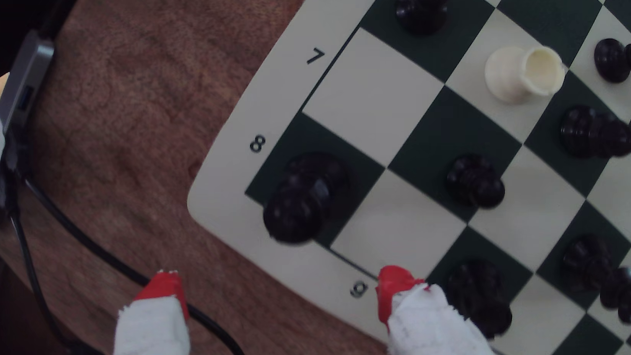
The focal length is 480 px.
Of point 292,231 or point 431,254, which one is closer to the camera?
point 292,231

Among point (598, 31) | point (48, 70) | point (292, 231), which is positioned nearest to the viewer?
point (292, 231)

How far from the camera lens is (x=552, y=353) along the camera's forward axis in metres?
0.167

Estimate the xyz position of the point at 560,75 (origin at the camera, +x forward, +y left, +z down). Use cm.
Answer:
(12.2, -7.3, -3.1)

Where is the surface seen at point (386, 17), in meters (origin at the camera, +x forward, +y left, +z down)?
(0.155, -0.024, -0.056)

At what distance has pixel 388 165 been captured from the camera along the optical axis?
16.2cm

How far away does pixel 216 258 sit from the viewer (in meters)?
0.175

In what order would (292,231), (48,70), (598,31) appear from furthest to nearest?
(48,70) → (598,31) → (292,231)

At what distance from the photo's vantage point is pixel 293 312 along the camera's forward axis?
176 mm

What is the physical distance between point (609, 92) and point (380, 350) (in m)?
0.138

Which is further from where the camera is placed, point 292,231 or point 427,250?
point 427,250

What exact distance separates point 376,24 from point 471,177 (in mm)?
62

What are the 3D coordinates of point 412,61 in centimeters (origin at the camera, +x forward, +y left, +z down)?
(15.6, -3.3, -4.0)

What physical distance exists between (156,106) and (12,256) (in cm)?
12.0

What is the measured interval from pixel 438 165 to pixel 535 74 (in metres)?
0.050

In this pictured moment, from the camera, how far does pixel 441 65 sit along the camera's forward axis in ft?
0.509

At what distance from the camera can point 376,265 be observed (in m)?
0.168

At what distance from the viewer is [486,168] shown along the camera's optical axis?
6.10 inches

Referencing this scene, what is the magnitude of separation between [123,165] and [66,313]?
0.086 meters

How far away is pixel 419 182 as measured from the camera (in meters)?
0.162

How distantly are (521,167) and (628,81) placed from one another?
64 mm

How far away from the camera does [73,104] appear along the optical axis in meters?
0.172
